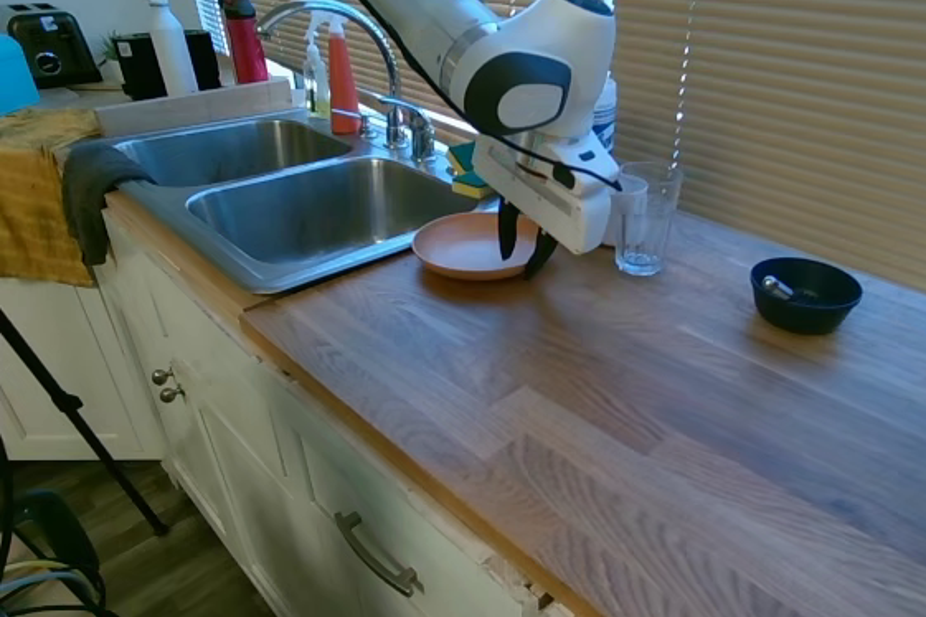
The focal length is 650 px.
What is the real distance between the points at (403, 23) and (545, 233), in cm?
27.3
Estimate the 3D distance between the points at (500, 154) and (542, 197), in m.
0.079
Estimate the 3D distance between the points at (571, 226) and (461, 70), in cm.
21.5
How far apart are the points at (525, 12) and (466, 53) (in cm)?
6.9
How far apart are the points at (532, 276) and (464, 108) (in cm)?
27.7
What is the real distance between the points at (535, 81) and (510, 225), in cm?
25.9
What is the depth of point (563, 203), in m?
0.719
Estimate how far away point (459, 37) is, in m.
0.586
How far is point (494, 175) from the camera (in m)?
0.785
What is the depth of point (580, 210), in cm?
69.0
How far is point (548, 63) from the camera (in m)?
0.584
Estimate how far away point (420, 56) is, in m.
0.624
